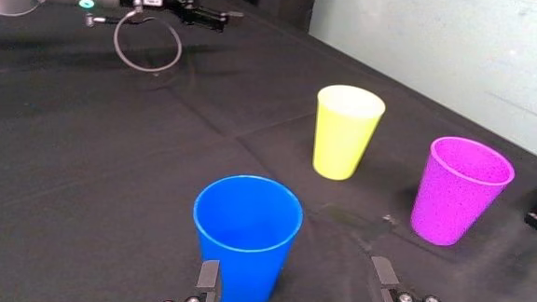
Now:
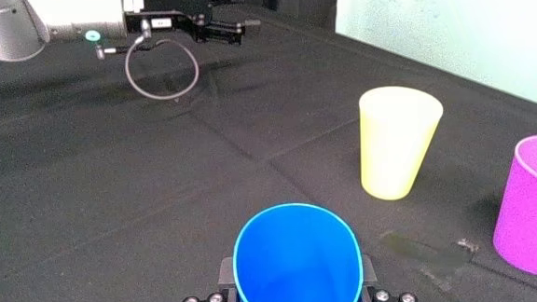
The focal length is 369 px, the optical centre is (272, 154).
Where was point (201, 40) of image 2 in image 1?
[187, 23]
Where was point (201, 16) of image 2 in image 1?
[190, 1]
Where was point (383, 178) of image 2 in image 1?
[330, 161]
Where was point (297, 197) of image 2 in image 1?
[257, 168]
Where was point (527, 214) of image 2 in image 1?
[434, 195]
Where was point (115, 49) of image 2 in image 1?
[104, 19]
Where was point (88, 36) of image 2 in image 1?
[82, 3]
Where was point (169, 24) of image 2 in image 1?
[159, 4]
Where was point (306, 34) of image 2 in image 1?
[282, 31]
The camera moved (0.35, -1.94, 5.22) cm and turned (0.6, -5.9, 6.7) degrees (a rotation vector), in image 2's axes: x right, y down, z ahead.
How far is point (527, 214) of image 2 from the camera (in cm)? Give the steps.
Same point in image 1: (434, 195)
Lens distortion: small
With the camera's turn undone = (434, 195) rotated by (-0.6, 5.9, -6.7) degrees = (486, 179)
Shift in x = 486 − 527 = -41 px
Pixels from centre = 486 − 272 = 214 px
Depth = (focal length × move right − pixels from centre × move ahead) / shift = (369 × 0.35 − 214 × 5.22) / (-41) = (129.15 − 1117.08) / (-41) = -987.93 / (-41) = 24.1 cm
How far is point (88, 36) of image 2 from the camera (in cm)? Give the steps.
Same point in image 1: (82, 3)
Lens distortion: small
With the camera's turn undone = (82, 3) rotated by (-0.6, 5.9, -6.7) degrees = (113, 34)
Shift in x = 113 − 88 = 25 px
Pixels from centre = 113 − 272 = -159 px
Depth = (focal length × move right − pixels from centre × move ahead) / shift = (369 × 0.35 − (-159) × 5.22) / 25 = (129.15 − (-829.98)) / 25 = 959.13 / 25 = 38.4 cm
